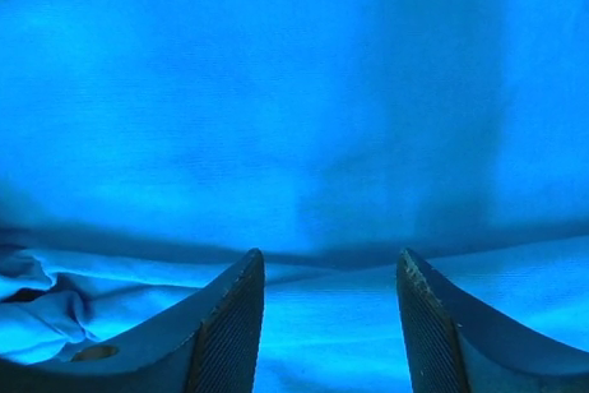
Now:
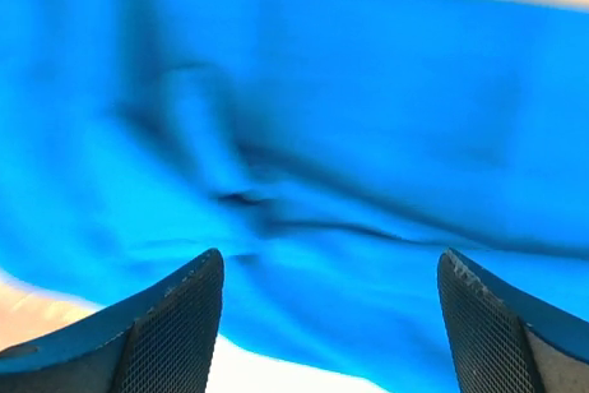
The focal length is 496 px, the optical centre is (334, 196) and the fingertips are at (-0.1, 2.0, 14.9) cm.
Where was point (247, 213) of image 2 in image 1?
[48, 304]
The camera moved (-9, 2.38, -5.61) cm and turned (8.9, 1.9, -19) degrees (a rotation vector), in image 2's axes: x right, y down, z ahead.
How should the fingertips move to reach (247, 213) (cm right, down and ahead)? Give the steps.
Same point in image 1: (48, 304)
Lens distortion: small
With the camera's turn undone = (48, 304) rotated by (-8.9, -1.9, 19) degrees = (-18, 280)
Parallax in x = -18 - 247 = -265 px
Pixels from centre = -18 - 334 = -352 px
Depth = (focal length * move right - pixels from centre * move ahead) / parallax = (496 * (-9) - (-352) * (-5.61)) / (-265) = (-4464 - 1974.72) / (-265) = -6438.72 / (-265) = 24.3 cm
Right of the camera = (x - centre x) * depth / focal length = (247 - 334) * 24.3 / 496 = -4.3 cm
Down from the camera = (y - centre y) * depth / focal length = (213 - 196) * 24.3 / 496 = 0.8 cm
From the fingertips = (right, down, depth) - fingertips = (-4.3, 0.8, 24.3) - (-0.1, 2.0, 14.9) = (-4.2, -1.2, 9.4) cm
Between the fingers? no
